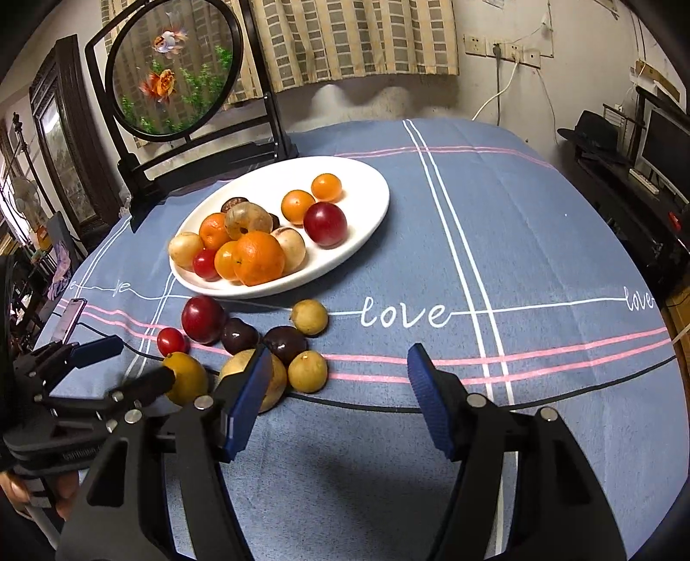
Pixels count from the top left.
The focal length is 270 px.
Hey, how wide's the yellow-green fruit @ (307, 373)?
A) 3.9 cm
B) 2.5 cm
B
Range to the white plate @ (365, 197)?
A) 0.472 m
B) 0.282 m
B
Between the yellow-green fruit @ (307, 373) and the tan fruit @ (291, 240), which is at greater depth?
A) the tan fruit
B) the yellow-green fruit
A
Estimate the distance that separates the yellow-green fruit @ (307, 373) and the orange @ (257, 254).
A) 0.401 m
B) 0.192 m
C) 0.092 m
C
